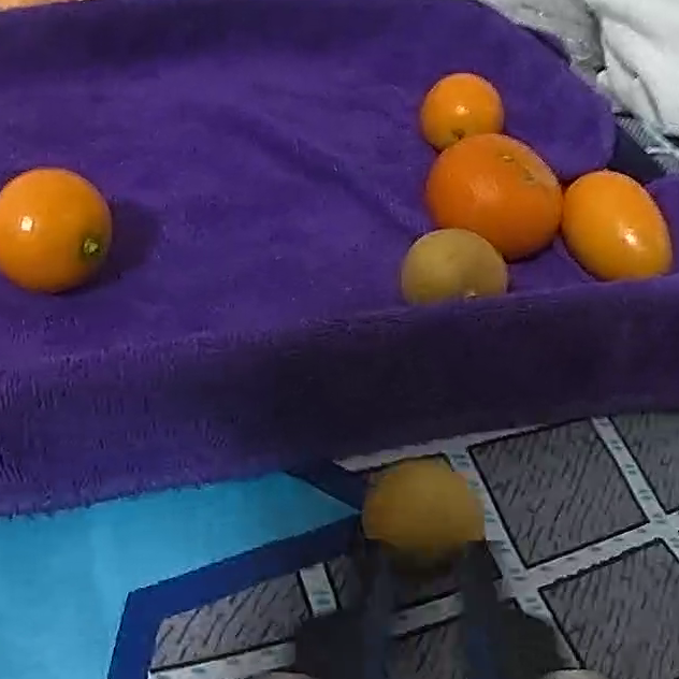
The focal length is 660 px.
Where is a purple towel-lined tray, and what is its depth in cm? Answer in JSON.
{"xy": [250, 143], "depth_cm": 21.7}
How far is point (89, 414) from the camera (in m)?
0.110
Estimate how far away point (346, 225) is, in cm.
19.8
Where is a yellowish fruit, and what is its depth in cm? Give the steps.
Pixel: (423, 511)
Edge pixels: (391, 467), (448, 560)
Size in the image = sqrt((448 - 391)^2 + (560 - 467)^2) = 109 px
Physical size ≈ 2.1 cm
Depth = focal length * physical size / size in the image = 660 * 2.1 / 109 = 12.7 cm
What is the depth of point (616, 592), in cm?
14.3
